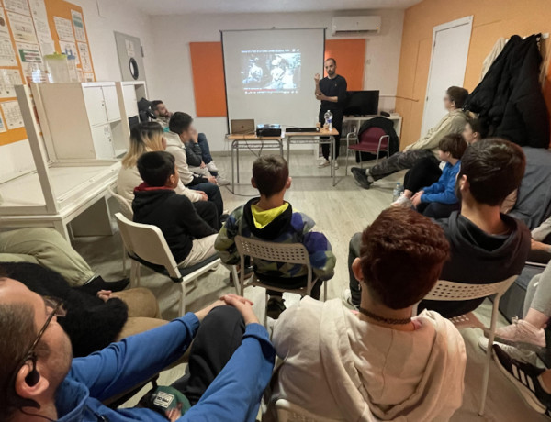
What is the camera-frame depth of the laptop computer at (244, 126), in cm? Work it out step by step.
Edge pixels: (230, 127), (255, 127)
True size across the line of sight ~ 35.2 cm
Apparent size = 255 - 230 = 25 px
Focal length ~ 330 px
Distance from the camera = focal length * true size / apparent size = 330 * 35.2 / 25 = 464.6 cm
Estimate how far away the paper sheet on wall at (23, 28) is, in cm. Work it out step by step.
Edge pixels: (7, 11), (34, 42)
True size across the line of sight ~ 34.0 cm
Apparent size = sqrt((34 - 7)**2 + (42 - 11)**2) = 41 px
Distance from the camera = focal length * true size / apparent size = 330 * 34.0 / 41 = 273.7 cm
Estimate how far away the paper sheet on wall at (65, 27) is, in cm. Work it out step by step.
Edge pixels: (54, 16), (73, 41)
True size across the line of sight ~ 31.8 cm
Apparent size = sqrt((73 - 54)**2 + (41 - 16)**2) = 31 px
Distance from the camera = focal length * true size / apparent size = 330 * 31.8 / 31 = 338.5 cm
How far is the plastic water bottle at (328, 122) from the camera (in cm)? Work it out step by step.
Edge pixels: (328, 110), (328, 130)
True size across the line of sight ~ 30.6 cm
Apparent size = 130 - 110 = 20 px
Distance from the camera = focal length * true size / apparent size = 330 * 30.6 / 20 = 504.9 cm
